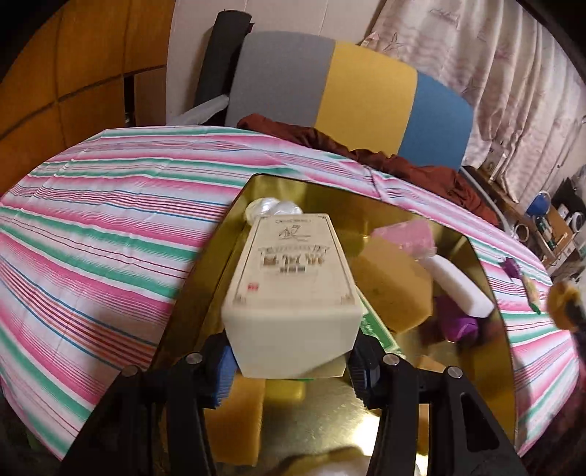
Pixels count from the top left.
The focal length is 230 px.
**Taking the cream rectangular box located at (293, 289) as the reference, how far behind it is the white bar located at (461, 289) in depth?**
2.7 inches

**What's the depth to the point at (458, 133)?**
28.7 inches

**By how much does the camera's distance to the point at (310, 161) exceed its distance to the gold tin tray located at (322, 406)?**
9.4 inches

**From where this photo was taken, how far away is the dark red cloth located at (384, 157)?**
16.8 inches

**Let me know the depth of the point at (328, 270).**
3.9 inches

